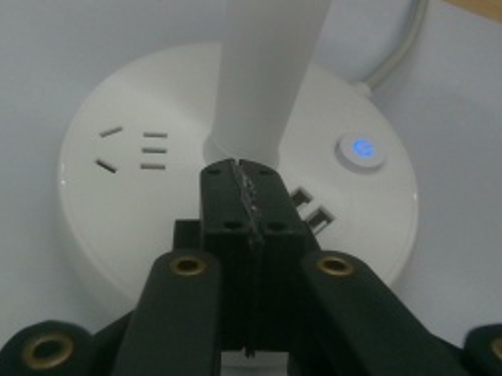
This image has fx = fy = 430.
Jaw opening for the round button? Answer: 1.5 cm
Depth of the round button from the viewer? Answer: 14.3 cm
